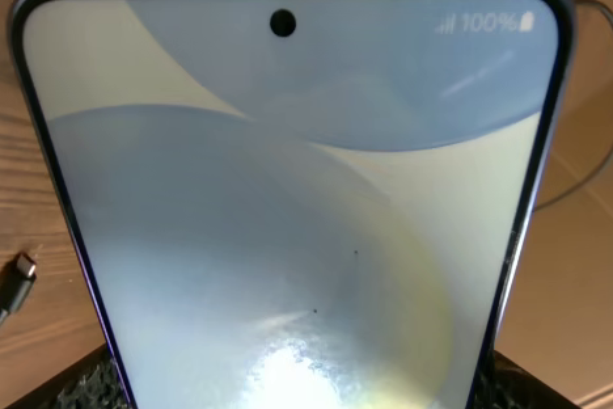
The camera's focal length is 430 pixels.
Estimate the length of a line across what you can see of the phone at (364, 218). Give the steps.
Actual size ~ 7.7 cm
Opposite edges: (66, 218), (527, 218)
Size in the image = 527 - 66 = 461 px
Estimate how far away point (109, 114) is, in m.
0.063
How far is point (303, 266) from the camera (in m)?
0.076
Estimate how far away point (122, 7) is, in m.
0.056
